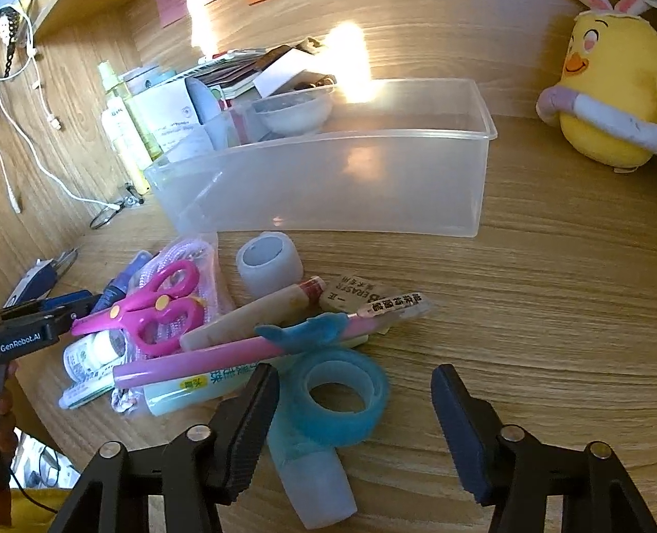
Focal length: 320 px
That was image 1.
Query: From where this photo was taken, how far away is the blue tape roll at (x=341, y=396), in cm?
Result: Approx. 13.5 cm
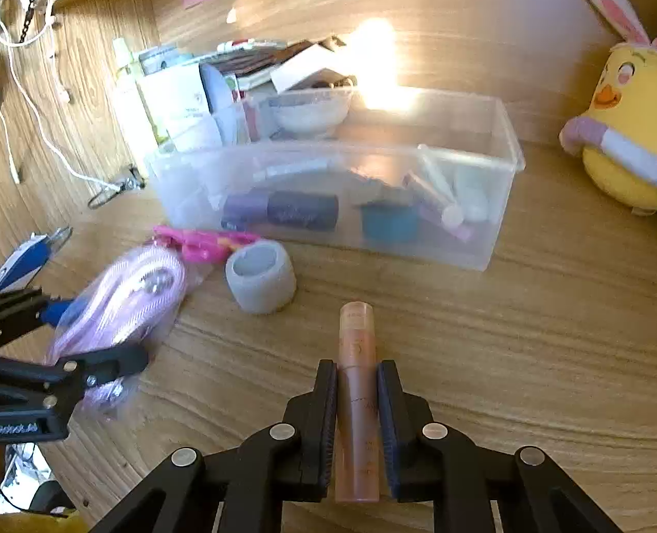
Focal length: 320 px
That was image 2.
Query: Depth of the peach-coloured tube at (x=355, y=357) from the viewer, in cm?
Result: Approx. 11.9 cm
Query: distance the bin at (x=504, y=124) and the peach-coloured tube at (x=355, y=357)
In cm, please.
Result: Approx. 16.9 cm
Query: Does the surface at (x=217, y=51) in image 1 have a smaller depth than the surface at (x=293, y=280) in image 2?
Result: No
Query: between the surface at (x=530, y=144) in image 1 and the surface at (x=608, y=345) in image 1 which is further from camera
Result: The surface at (x=530, y=144) in image 1
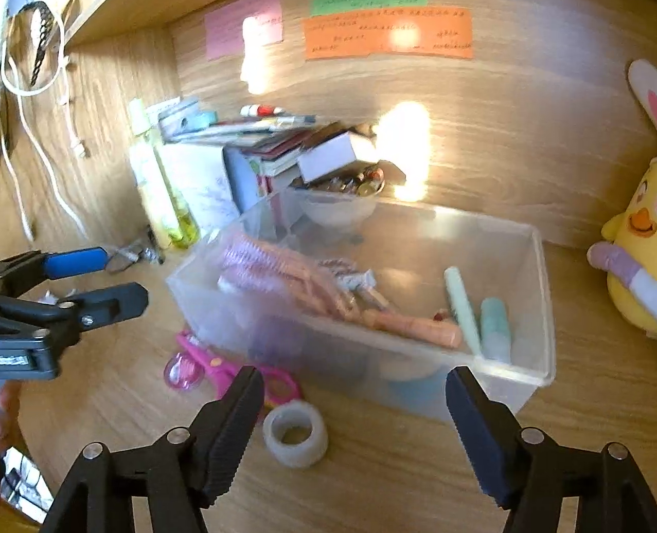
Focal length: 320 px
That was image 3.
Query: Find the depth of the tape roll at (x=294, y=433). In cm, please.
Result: Approx. 18.5 cm
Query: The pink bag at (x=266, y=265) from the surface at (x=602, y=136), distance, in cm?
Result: Approx. 36.3 cm
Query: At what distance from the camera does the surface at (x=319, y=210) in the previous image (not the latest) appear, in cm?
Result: Approx. 19.3 cm
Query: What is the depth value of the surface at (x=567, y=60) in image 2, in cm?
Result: Approx. 23.1 cm
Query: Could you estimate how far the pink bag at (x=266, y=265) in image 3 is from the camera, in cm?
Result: Approx. 17.0 cm
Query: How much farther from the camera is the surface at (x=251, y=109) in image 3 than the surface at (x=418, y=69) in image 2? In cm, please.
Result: 8.2 cm
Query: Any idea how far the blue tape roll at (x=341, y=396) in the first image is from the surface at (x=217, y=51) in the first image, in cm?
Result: Approx. 51.9 cm
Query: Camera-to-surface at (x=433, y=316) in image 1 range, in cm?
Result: Approx. 15.5 cm
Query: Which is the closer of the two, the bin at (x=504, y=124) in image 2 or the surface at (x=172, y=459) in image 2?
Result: The surface at (x=172, y=459) in image 2
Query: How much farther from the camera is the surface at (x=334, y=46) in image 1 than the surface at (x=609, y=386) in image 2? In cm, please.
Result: 25.4 cm
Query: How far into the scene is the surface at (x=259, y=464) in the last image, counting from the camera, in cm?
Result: Approx. 17.2 cm
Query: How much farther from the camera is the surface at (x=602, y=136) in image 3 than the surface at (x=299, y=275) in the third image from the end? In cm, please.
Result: 3.6 cm
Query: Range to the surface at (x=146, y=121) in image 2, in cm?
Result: Approx. 33.5 cm
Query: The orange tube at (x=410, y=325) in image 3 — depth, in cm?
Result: Approx. 21.5 cm
